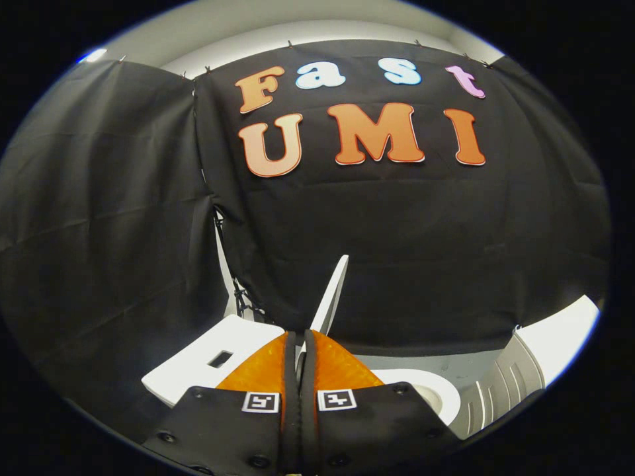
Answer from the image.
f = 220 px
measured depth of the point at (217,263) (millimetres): 1164
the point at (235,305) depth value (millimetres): 1370
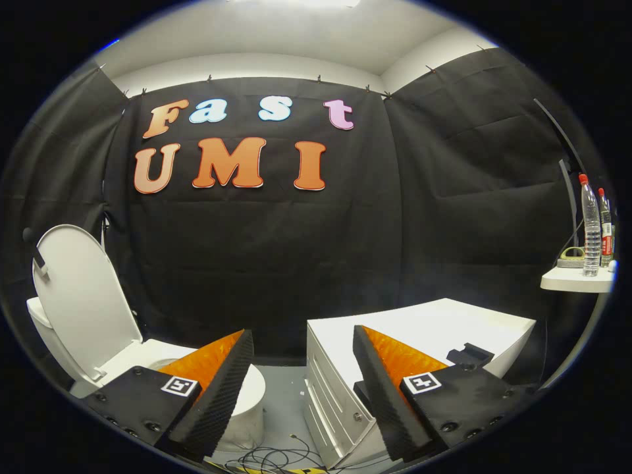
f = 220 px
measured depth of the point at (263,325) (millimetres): 1107
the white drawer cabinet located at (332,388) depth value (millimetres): 304
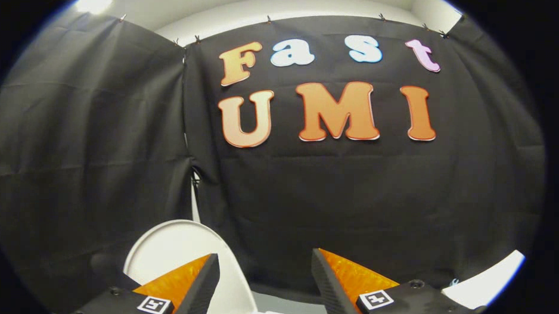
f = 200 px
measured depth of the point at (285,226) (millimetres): 1005
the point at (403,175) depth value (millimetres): 802
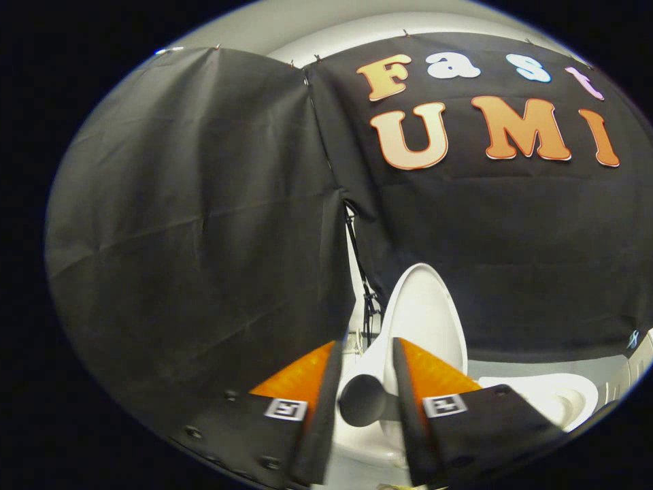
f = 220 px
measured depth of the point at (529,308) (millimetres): 663
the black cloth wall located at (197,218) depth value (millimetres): 565
